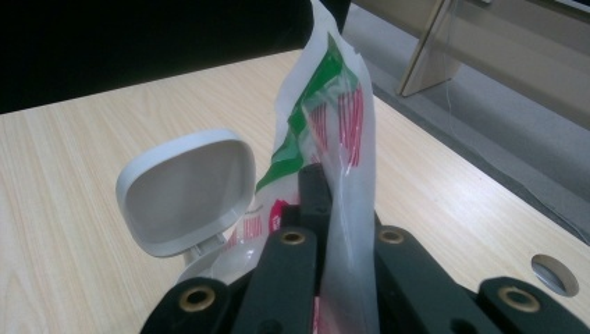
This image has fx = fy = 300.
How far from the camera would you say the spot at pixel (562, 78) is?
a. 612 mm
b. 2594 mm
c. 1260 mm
c
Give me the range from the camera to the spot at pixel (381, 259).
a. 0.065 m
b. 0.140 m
a
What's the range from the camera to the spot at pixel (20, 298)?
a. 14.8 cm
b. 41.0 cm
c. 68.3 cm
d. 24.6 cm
d
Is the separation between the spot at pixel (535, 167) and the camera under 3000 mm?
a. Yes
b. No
a
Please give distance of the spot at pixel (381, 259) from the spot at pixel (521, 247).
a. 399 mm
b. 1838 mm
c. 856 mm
a
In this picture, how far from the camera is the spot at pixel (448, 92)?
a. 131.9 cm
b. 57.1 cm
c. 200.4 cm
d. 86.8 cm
c
